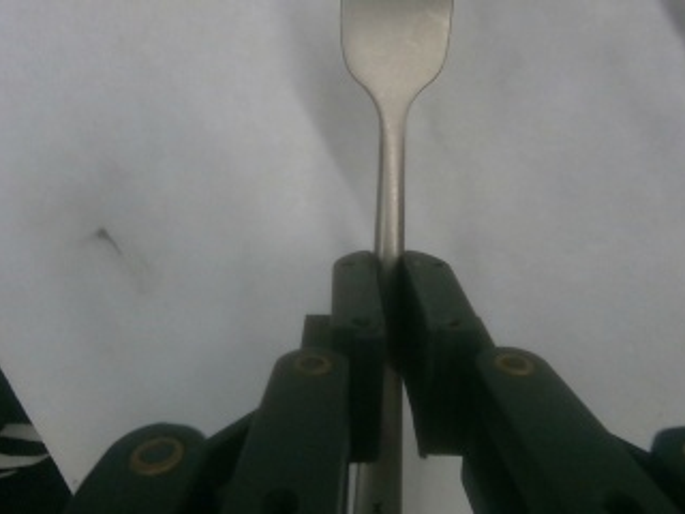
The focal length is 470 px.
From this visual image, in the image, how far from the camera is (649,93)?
134 millimetres

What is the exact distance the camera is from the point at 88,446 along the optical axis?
0.138 m

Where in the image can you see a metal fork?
[392,41]

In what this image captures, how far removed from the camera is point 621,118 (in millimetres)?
134

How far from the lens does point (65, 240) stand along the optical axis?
0.136 m

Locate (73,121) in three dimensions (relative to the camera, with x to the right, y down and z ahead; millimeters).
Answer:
(-78, -39, 135)

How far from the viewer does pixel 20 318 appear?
0.136m

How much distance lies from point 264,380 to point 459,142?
0.293ft

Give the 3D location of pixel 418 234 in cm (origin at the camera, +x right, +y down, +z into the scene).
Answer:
(2.2, -0.7, 13.5)

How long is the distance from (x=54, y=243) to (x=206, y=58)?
0.069 meters

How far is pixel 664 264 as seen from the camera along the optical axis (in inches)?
5.32

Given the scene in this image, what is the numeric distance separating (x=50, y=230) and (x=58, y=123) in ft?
0.102

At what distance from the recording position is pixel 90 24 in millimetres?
134

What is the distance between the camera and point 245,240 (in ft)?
0.444

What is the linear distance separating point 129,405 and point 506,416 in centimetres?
11.8
